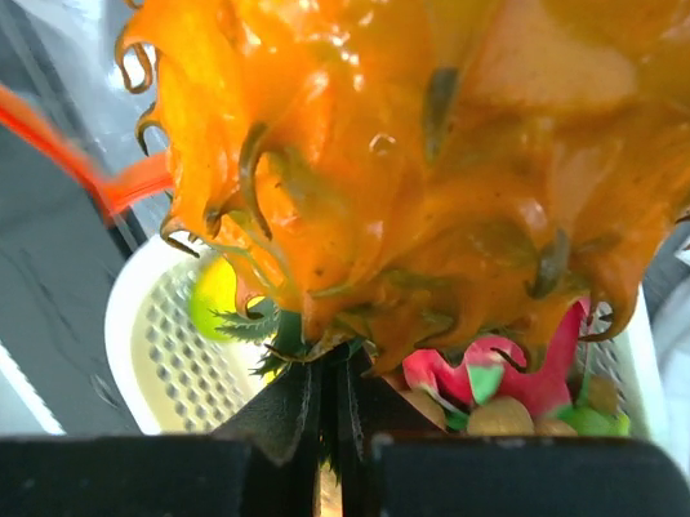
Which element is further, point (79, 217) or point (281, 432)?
point (79, 217)

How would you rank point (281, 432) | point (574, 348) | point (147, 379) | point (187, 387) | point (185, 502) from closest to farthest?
point (185, 502), point (281, 432), point (574, 348), point (147, 379), point (187, 387)

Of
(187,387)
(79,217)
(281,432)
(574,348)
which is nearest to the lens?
(281,432)

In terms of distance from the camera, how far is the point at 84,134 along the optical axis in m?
0.290

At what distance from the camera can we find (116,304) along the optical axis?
227 millimetres

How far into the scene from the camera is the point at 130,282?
22.2 cm

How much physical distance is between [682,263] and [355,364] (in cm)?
26.6

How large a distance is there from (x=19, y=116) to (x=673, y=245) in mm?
384

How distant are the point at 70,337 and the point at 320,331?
0.310 m

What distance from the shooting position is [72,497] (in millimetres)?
31

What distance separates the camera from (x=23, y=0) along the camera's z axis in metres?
0.267

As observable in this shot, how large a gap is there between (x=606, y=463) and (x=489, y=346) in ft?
0.580

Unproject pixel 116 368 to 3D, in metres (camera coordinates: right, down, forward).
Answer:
(-0.110, 0.053, 0.239)

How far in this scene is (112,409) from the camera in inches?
13.85

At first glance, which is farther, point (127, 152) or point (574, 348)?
point (127, 152)

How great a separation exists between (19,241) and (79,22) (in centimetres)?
13.9

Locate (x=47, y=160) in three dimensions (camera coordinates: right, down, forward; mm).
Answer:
(-176, -58, 295)

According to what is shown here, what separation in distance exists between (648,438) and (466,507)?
25.4 cm

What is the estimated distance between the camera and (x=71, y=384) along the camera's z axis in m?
0.347

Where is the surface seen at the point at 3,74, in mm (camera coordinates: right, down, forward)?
(-192, -104, 281)

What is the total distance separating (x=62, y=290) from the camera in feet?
1.059

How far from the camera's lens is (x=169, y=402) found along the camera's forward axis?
0.261m

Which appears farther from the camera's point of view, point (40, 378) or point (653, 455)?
point (40, 378)
